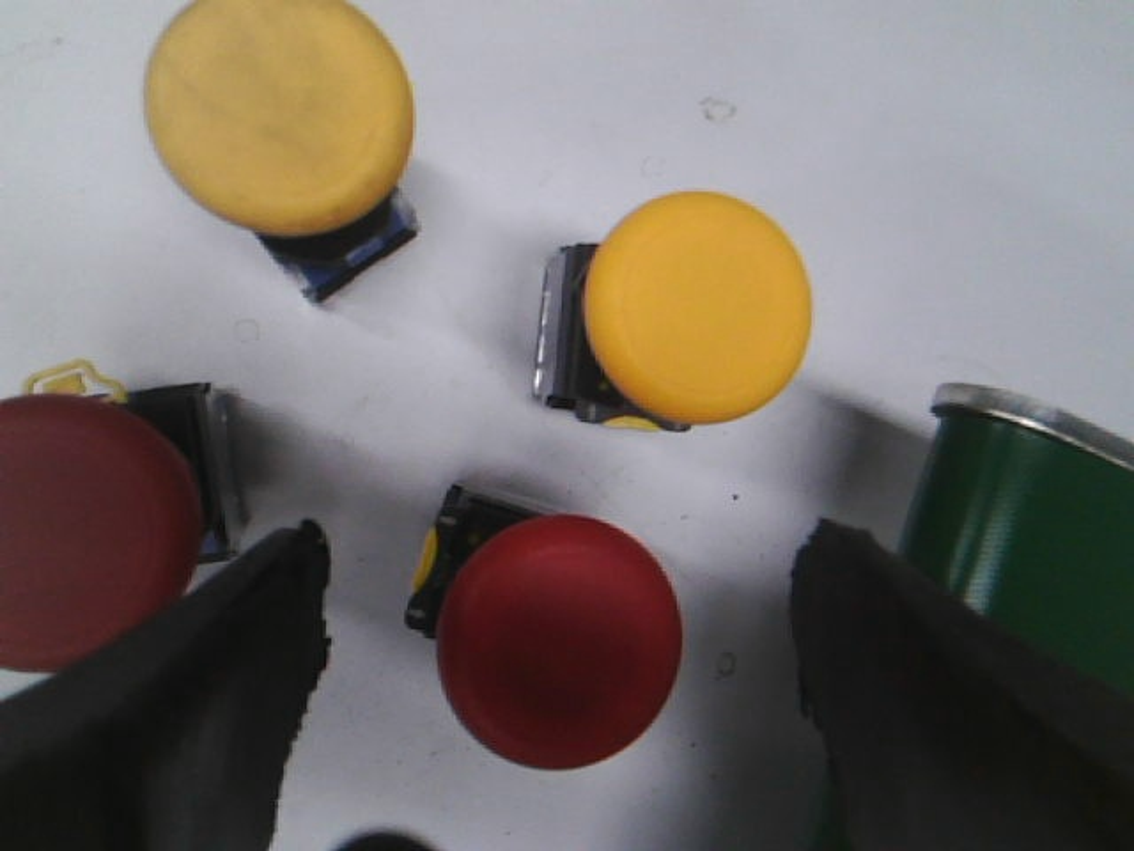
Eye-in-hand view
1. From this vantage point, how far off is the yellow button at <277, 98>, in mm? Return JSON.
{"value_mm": 128}
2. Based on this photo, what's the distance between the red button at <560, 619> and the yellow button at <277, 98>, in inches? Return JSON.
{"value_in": 3.5}
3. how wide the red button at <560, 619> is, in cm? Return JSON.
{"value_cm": 3.8}
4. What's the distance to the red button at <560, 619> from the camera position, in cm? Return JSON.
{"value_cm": 13.4}
